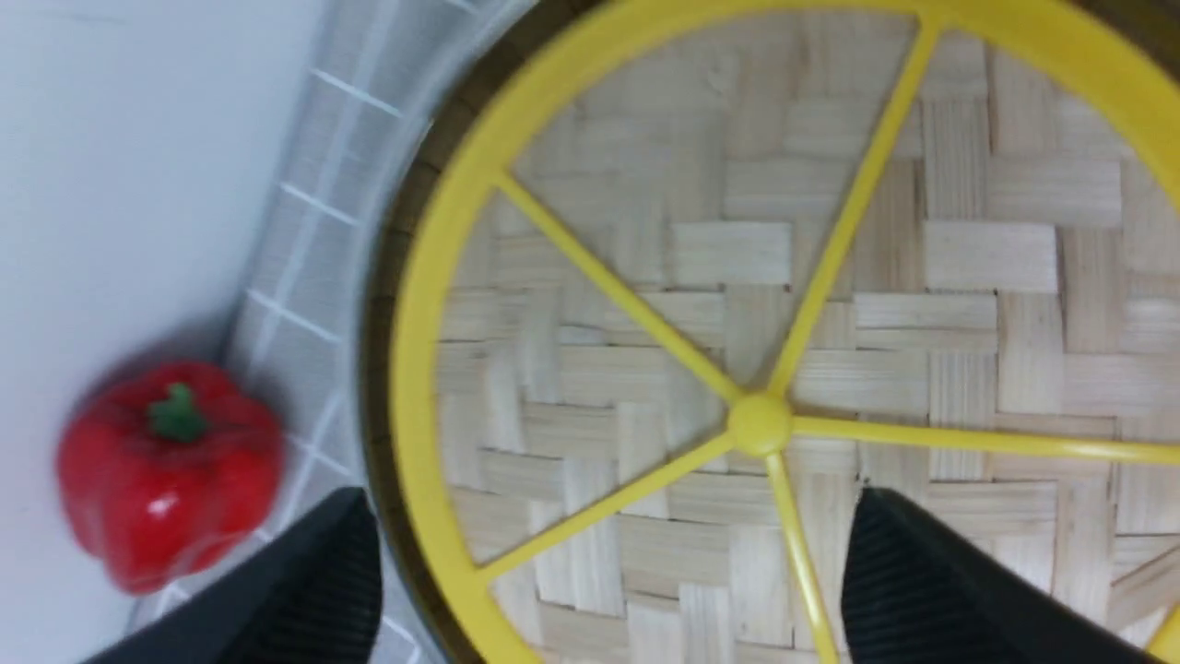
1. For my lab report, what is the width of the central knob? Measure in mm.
15mm
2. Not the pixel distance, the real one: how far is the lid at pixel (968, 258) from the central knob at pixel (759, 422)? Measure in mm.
59mm
